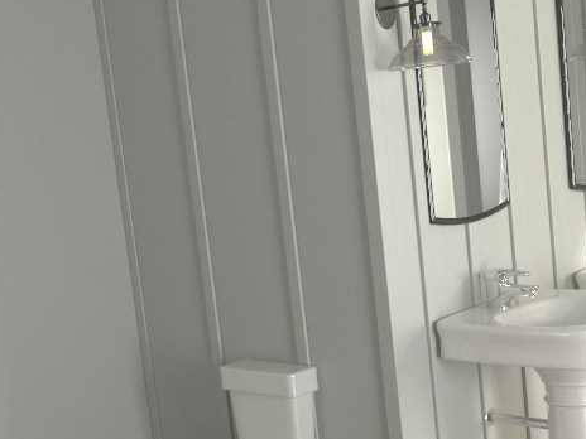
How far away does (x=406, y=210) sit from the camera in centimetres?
323

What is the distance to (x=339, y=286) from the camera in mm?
3296

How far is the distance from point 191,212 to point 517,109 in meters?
1.12

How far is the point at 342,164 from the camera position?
3.22 metres

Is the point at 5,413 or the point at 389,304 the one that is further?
the point at 5,413

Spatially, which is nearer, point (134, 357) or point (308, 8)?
point (308, 8)

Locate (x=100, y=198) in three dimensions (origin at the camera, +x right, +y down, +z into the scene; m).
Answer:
(-0.67, -0.07, 3.89)

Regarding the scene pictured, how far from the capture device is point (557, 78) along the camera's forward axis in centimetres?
383

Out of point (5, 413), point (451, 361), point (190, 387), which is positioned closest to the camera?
point (451, 361)

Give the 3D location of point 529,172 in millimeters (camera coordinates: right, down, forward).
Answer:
(781, -154, 3702)

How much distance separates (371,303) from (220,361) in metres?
0.71

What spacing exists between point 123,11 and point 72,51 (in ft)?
0.72

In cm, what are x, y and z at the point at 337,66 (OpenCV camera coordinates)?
(13, -43, 318)

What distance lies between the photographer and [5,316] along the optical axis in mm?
3606

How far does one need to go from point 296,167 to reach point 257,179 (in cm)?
18

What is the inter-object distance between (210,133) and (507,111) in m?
0.95

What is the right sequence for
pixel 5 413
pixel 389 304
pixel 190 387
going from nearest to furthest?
pixel 389 304 < pixel 5 413 < pixel 190 387

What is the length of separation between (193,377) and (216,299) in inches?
12.9

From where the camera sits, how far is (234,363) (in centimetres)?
354

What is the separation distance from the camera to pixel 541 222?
3.75 metres

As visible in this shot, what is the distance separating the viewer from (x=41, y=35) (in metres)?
3.73

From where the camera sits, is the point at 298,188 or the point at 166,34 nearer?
the point at 298,188

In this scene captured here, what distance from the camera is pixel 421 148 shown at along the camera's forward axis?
326 cm
